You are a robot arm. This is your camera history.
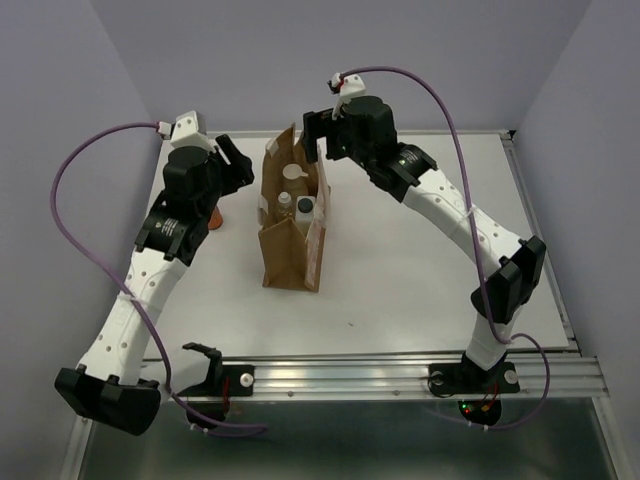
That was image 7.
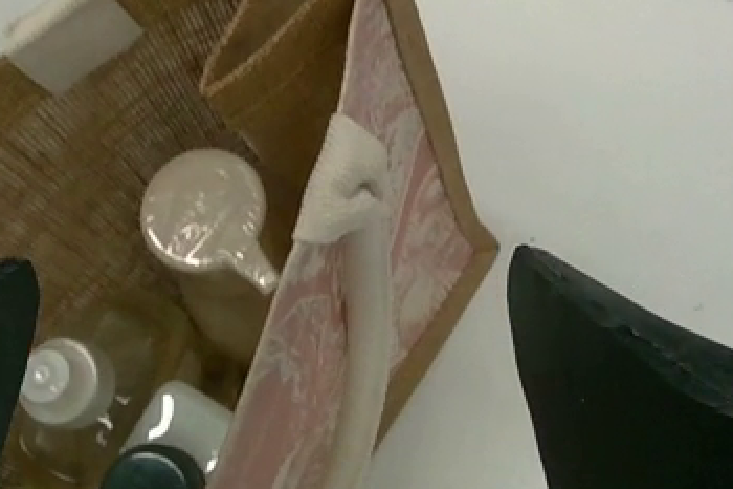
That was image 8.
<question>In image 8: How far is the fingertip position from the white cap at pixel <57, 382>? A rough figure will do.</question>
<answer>17 cm.</answer>
